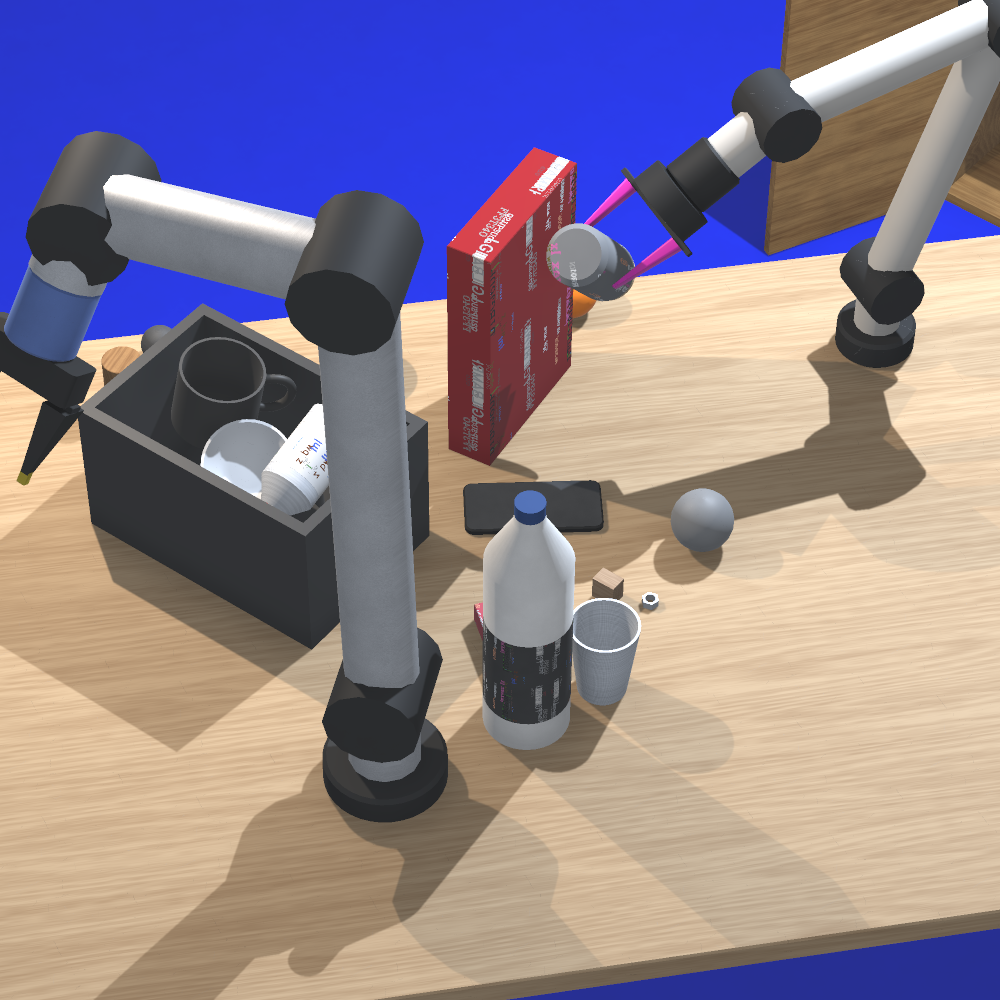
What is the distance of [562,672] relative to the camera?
119.74 inches

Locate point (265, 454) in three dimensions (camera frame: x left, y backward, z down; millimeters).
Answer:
(242, -3215, -47)

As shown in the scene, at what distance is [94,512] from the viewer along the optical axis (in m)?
3.296

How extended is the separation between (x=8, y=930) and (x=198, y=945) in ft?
0.596

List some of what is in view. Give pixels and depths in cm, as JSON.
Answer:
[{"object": "block", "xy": [607, 585], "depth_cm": 322.0}, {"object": "mug", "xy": [221, 388], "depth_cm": 328.2}]

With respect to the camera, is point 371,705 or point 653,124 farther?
point 653,124

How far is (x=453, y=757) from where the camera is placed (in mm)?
3095

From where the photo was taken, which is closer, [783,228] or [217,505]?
[217,505]

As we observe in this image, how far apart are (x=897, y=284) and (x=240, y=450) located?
751 millimetres

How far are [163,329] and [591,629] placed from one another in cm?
65.2

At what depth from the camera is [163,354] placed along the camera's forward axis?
3.259 metres

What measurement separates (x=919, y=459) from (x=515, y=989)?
2.681 ft

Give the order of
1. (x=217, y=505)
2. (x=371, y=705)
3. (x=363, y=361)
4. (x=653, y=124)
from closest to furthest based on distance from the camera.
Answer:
(x=363, y=361) → (x=371, y=705) → (x=217, y=505) → (x=653, y=124)

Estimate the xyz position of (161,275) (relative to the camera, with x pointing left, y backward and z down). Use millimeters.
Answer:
(525, -4827, -348)

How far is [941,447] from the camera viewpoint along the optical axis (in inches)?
133.88

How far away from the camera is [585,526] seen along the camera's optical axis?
330.4cm

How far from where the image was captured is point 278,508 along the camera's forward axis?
123.28 inches

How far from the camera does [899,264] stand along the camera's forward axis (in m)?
3.402
